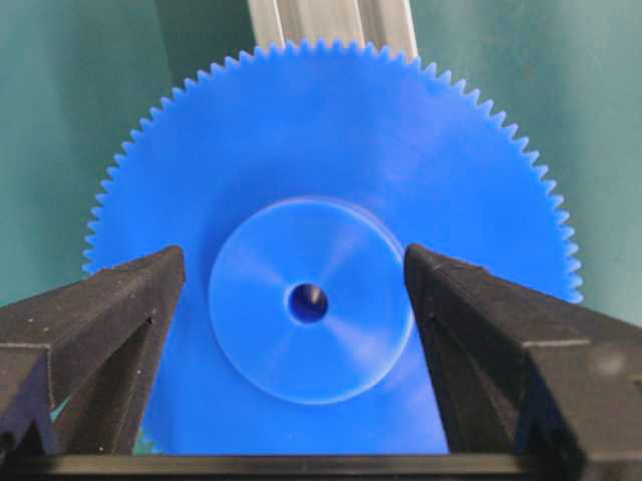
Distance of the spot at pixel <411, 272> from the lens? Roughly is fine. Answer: Approximately 15 centimeters.
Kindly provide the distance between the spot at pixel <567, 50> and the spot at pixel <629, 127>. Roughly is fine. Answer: Estimated: 4 centimeters.
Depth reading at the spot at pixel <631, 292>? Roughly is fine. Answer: 25 centimeters.
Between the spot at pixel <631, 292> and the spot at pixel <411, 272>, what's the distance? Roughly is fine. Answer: Looks like 15 centimeters.
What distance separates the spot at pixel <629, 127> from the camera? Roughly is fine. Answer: The camera is 24 centimeters from the spot at pixel <629, 127>.
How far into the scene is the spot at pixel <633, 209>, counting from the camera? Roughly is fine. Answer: 25 centimeters.
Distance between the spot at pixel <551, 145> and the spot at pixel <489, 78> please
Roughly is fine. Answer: approx 4 centimeters
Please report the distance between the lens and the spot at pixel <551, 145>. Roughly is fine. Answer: The spot at pixel <551, 145> sits about 25 centimeters away.
